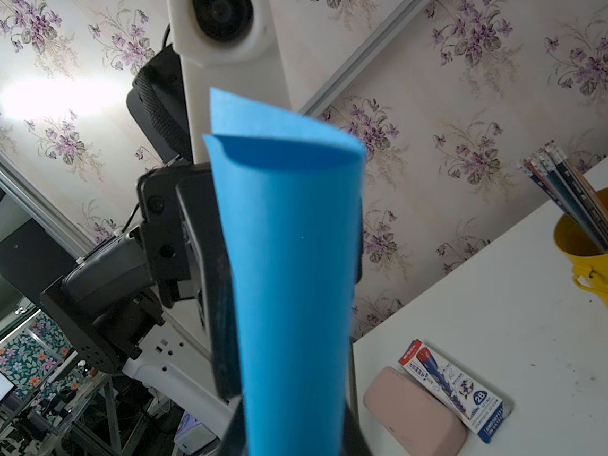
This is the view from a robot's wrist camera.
the surface at (31, 39) to the surface at (532, 230) dist: 94.6 centimeters
measured depth of the surface at (402, 394): 52.6 centimeters
range to the surface at (20, 0): 59.8 centimeters
the surface at (566, 114) depth value: 63.2 centimeters
the surface at (532, 230) depth estimate: 61.0 centimeters
the surface at (65, 19) distance from viewpoint: 60.9 centimeters
